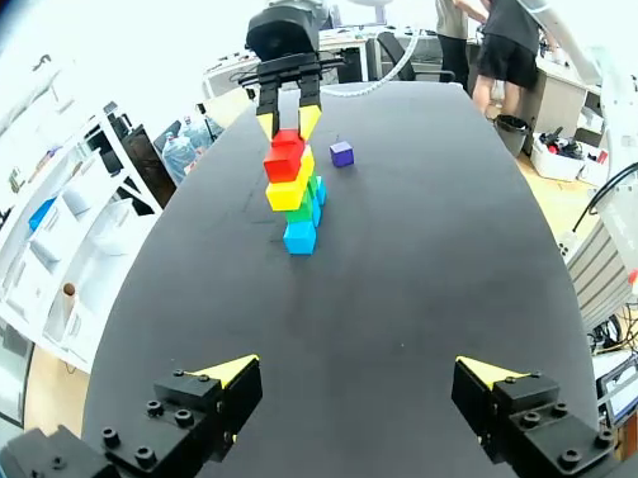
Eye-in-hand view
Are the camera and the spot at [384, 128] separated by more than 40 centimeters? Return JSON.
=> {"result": true}
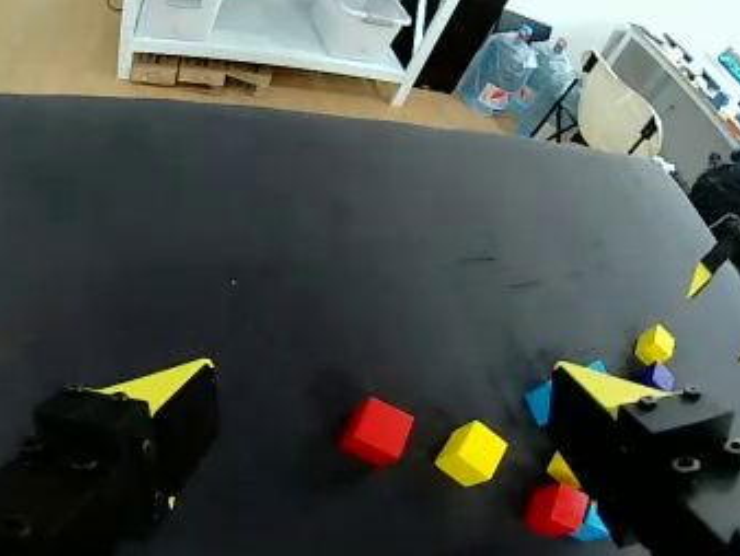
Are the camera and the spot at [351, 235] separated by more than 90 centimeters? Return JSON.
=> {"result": false}
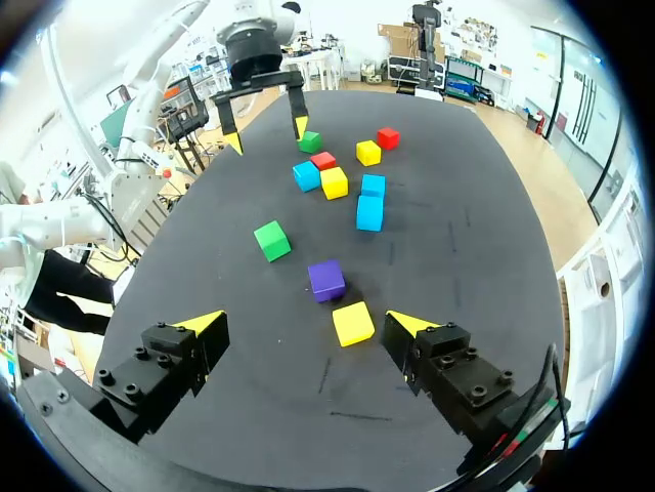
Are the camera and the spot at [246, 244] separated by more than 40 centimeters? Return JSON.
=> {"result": false}
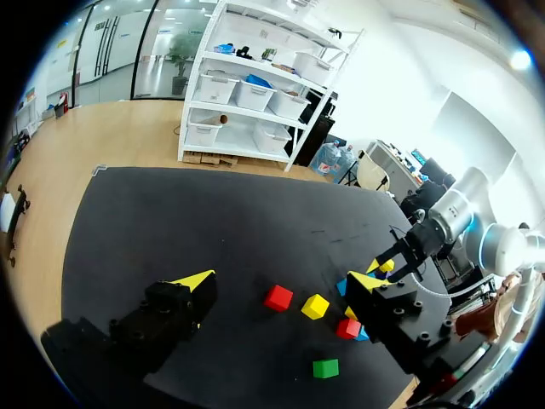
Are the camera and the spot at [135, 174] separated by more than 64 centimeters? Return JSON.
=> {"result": false}
